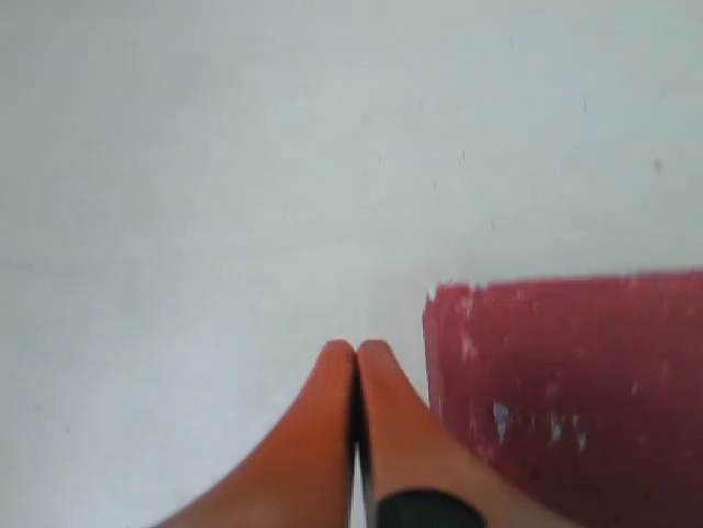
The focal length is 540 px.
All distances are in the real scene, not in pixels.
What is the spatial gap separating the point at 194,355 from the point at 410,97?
0.515ft

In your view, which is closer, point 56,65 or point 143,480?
point 143,480

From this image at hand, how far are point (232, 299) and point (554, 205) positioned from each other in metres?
0.15

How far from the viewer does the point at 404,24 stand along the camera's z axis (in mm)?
277

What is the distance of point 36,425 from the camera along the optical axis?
0.23 meters

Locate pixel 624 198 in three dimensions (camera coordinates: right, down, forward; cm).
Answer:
(12.3, -1.8, 24.4)

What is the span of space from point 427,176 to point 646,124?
104 mm

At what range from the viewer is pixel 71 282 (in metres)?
0.25

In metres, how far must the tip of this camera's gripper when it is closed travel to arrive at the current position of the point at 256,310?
0.13

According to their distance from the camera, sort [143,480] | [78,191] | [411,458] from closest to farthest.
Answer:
[411,458] < [143,480] < [78,191]

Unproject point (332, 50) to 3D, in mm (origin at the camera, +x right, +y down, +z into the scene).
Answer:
(-9, -96, 276)

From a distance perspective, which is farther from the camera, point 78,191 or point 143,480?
point 78,191

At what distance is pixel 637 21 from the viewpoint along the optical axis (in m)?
0.27

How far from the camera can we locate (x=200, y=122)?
10.59 inches

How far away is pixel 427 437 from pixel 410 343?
0.15 m

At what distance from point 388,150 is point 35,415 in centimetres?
19.3

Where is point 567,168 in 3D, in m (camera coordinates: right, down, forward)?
(0.100, -0.032, 0.250)

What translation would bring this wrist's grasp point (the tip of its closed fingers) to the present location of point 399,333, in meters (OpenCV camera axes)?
(0.020, 0.009, 0.113)

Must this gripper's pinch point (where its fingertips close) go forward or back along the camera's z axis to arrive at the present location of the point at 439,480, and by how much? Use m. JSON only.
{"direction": "back", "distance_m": 0.053}

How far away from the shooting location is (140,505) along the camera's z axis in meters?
0.22

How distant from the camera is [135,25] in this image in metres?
0.29

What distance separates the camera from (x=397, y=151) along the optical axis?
0.845 ft

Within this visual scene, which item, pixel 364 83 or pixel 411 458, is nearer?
pixel 411 458

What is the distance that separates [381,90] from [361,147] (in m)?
0.03

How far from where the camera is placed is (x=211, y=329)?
0.24 m

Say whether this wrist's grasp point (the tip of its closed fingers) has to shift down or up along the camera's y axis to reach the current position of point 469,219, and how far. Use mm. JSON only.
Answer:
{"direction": "up", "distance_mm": 41}

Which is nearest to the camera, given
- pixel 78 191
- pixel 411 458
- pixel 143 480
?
pixel 411 458
